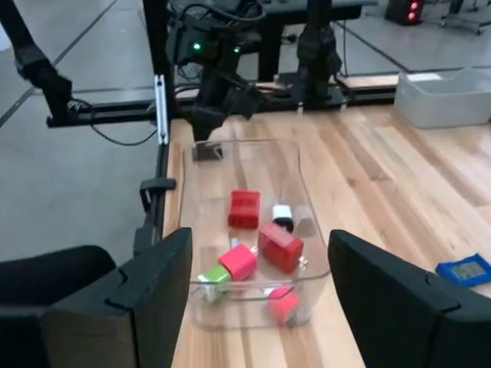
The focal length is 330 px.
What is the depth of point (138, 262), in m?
0.080
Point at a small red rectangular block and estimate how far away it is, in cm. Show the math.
Position in the image: (237, 260)
Endpoints: (230, 250), (249, 274)
Size in pixels = sqrt((249 - 230)^2 + (274 - 250)^2) = 31 px
Physical size: about 4.0 cm
Distance from the camera = focal length * physical size / size in pixels = 330 * 4.0 / 31 = 42.6 cm
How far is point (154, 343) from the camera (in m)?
0.071
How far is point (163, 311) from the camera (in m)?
0.075
